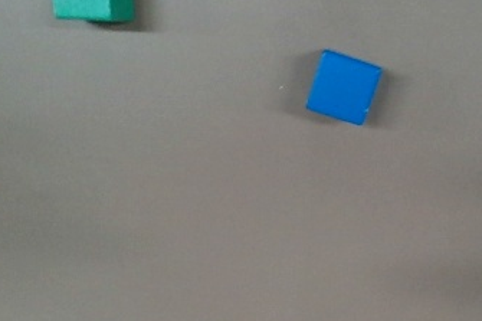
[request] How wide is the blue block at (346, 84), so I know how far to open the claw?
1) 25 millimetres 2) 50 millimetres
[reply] 2)
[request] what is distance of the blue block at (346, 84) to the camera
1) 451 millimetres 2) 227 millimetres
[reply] 1)
